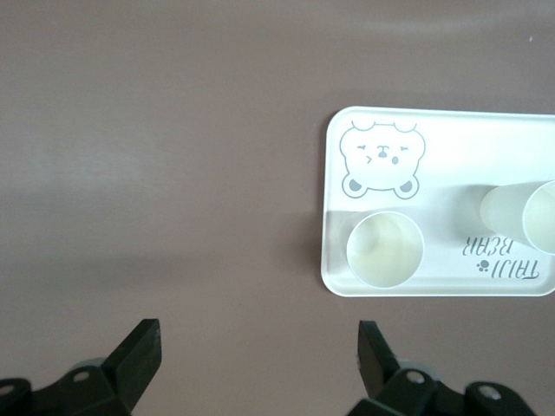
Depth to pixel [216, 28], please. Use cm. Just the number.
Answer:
37.1
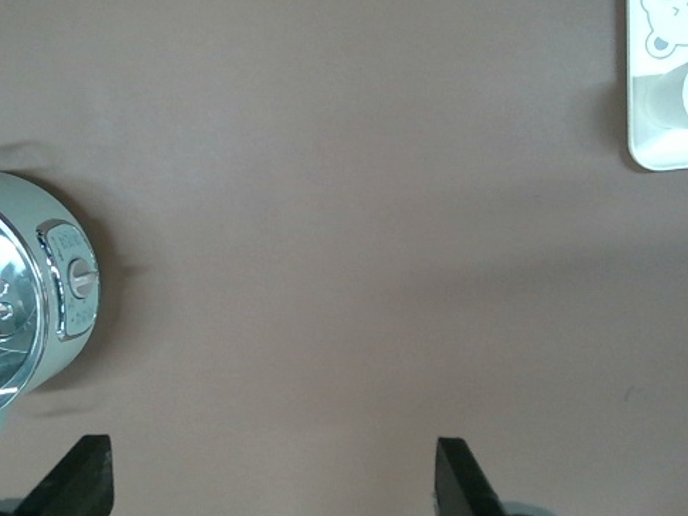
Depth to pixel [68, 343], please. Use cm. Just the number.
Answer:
54.1
